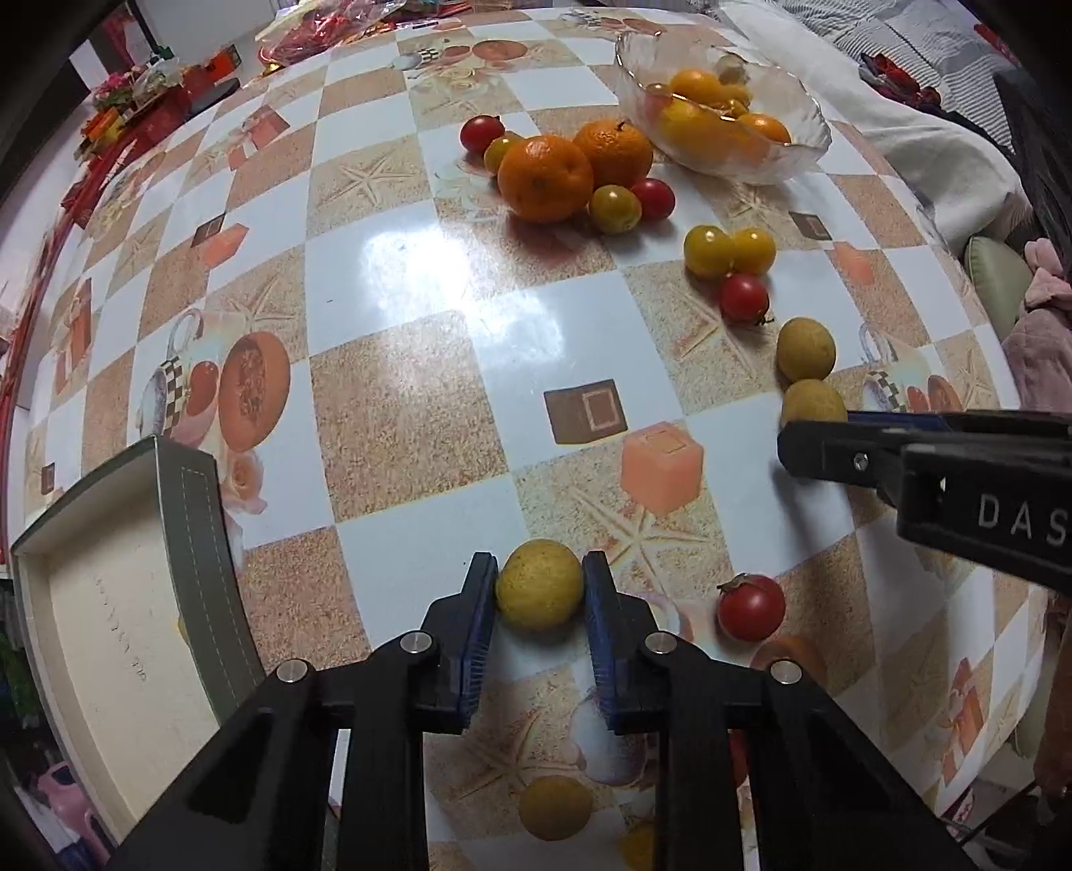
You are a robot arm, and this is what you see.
the on-screen vertical direction for getting the bowl located at (709, 143) to the yellow-green round fruit located at (537, 587) is down
Shifting the cherry tomato located at (750, 609) onto where the yellow-green round fruit located at (537, 587) is means going, along the camera's axes, 6.5cm to the left, 1.3cm up and 0.6cm back.
Horizontal move in the image needed to bring the yellow-green round fruit located at (537, 587) to the bowl located at (709, 143): right.
